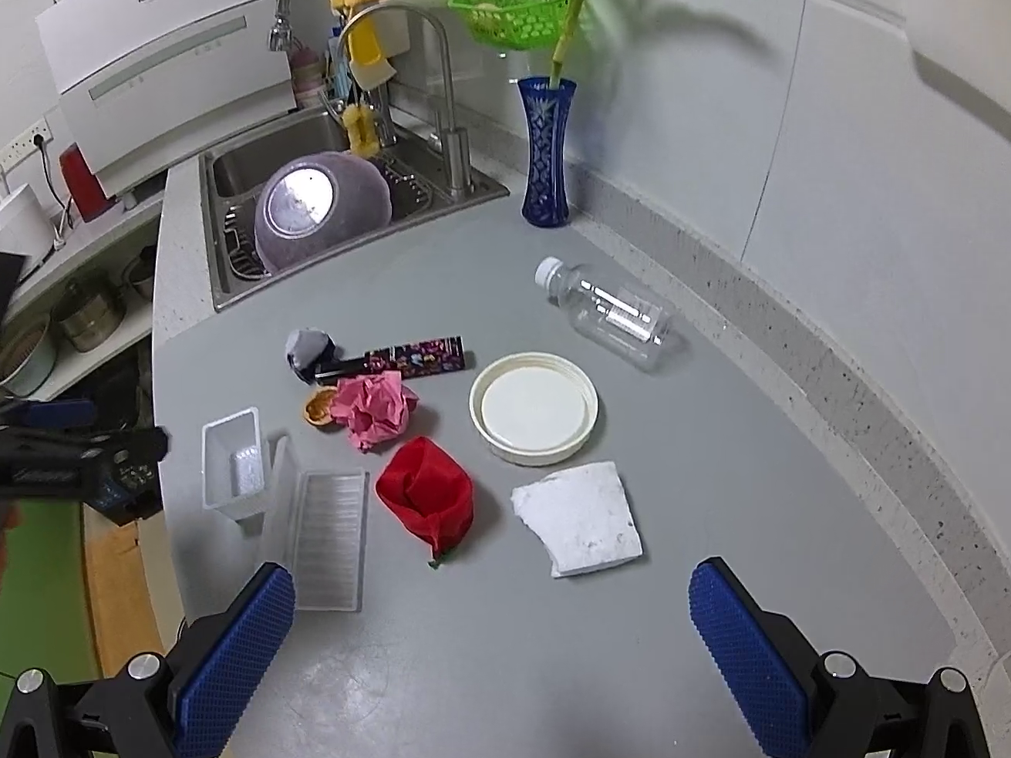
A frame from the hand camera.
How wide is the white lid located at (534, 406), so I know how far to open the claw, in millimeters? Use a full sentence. Measured across, the white lid located at (534, 406) comes to 97 millimeters.
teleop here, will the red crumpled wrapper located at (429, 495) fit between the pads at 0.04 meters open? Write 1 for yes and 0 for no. 0
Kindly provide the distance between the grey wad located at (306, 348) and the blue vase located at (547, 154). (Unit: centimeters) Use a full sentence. The blue vase located at (547, 154) lies at a distance from the grey wad located at (306, 348) of about 31.8 centimeters.
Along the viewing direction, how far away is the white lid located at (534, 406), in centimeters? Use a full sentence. Looking through the camera, the white lid located at (534, 406) is about 35.7 centimeters away.
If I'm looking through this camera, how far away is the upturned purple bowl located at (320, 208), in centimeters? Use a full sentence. The camera is separated from the upturned purple bowl located at (320, 208) by 51.7 centimeters.
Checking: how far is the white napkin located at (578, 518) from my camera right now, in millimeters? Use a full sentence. Measured from the camera, the white napkin located at (578, 518) is 292 millimeters away.
